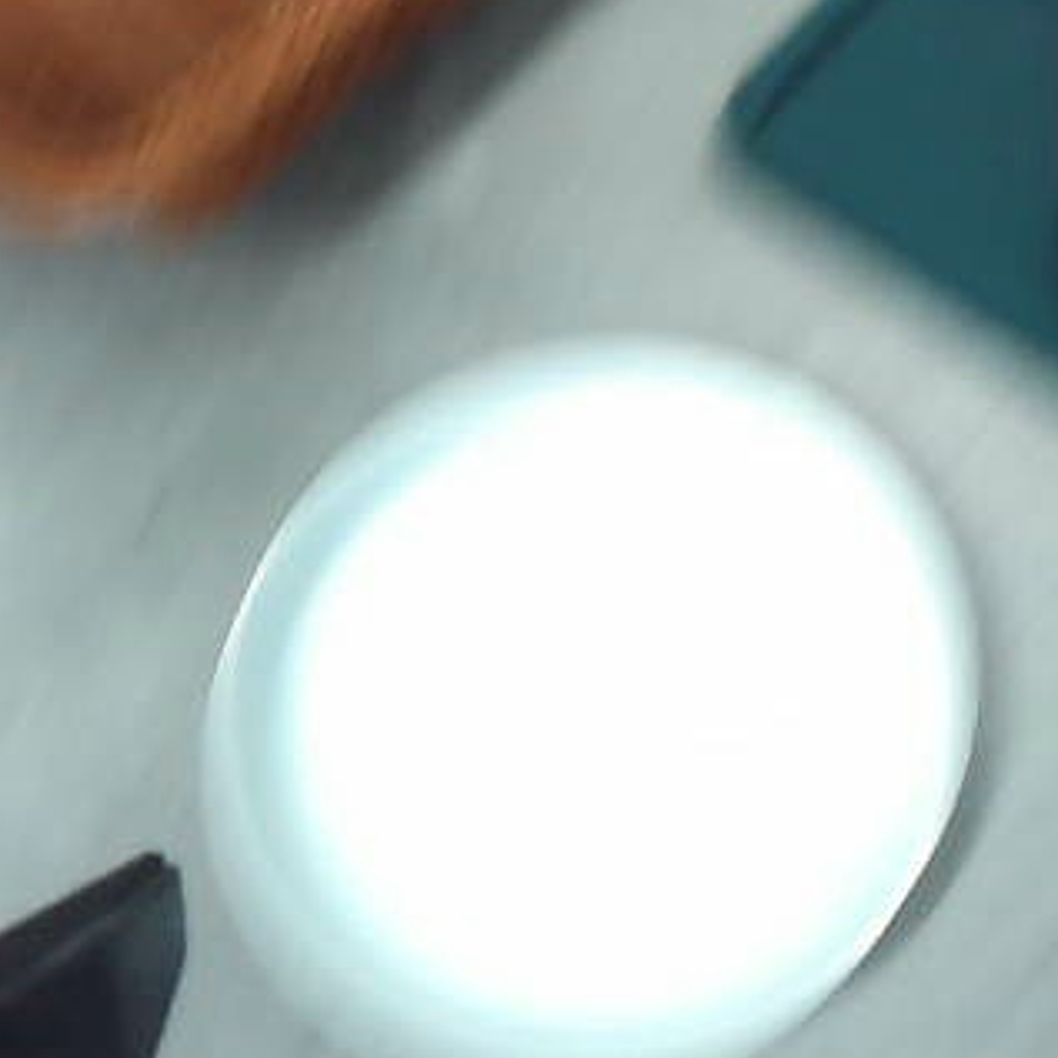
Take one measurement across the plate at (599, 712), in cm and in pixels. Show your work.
Physical size: about 18.5 cm
Edges: (261, 562), (912, 887)
Size in the image = sqrt((912 - 261)^2 + (887 - 562)^2) = 728 px
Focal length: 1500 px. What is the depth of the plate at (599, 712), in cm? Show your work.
Depth = focal length * physical size / size in the image = 1500 * 18.5 / 728 = 38.1 cm
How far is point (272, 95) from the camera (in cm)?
40.1
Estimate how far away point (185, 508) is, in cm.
41.9
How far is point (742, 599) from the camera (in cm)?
38.8
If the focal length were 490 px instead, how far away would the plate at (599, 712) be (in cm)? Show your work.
Depth = focal length * physical size / size in the image = 490 * 18.5 / 728 = 12.5 cm
